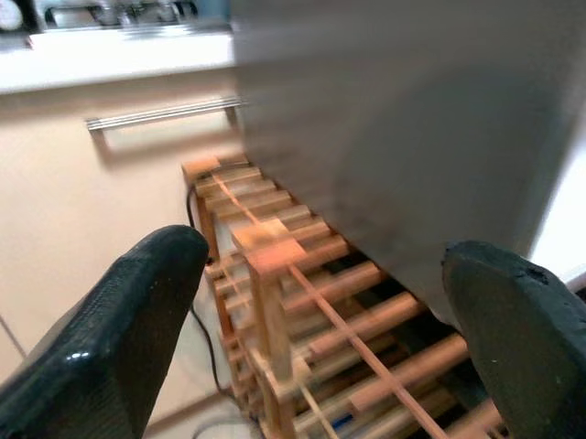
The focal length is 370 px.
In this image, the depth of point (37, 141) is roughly 0.436 meters.
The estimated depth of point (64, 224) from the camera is 0.490 meters.
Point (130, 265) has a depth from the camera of 0.071 meters.
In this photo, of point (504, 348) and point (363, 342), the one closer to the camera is point (504, 348).
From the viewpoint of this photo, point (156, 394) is 0.078 meters away.
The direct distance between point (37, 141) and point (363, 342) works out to 0.429 meters.
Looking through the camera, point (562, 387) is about 0.063 meters away.
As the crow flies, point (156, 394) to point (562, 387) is 0.077 meters.
